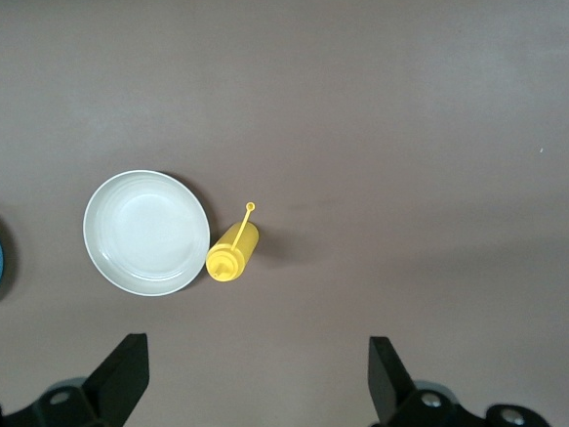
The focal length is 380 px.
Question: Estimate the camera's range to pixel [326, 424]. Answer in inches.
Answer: Roughly 25.4in from the viewpoint.

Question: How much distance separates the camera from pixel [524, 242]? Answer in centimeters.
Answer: It's roughly 56.7cm from the lens.

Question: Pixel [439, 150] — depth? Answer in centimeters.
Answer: 54.9cm, roughly.

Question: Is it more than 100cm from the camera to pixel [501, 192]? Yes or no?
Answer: No

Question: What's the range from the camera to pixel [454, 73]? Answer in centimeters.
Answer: 52.8cm or so.

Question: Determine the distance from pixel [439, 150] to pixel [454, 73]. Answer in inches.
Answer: My estimate is 4.3in.

